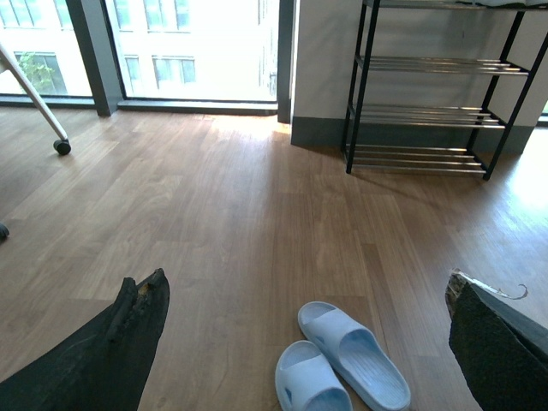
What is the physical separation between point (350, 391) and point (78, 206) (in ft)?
2.977

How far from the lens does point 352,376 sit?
600 millimetres

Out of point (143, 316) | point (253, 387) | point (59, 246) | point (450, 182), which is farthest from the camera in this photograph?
point (450, 182)

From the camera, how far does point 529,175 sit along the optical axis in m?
1.256

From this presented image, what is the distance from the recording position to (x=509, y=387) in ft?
0.248

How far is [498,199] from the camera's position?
111.0cm

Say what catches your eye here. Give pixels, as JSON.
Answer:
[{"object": "white leg", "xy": [26, 86]}]

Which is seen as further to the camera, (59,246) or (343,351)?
(59,246)

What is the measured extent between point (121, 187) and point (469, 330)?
3.869 ft

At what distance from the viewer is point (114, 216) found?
99.4 cm

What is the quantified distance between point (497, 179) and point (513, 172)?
0.353ft

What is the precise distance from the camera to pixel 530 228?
984mm

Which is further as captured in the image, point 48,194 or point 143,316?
point 48,194

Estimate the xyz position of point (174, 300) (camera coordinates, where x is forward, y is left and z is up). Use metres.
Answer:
(0.747, 0.218, -0.198)

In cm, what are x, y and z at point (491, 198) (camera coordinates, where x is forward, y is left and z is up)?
(111.9, -72.1, 4.1)

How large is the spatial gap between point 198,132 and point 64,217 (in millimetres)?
723

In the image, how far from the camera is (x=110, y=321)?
0.246 feet

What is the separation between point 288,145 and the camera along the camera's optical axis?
144.1 cm
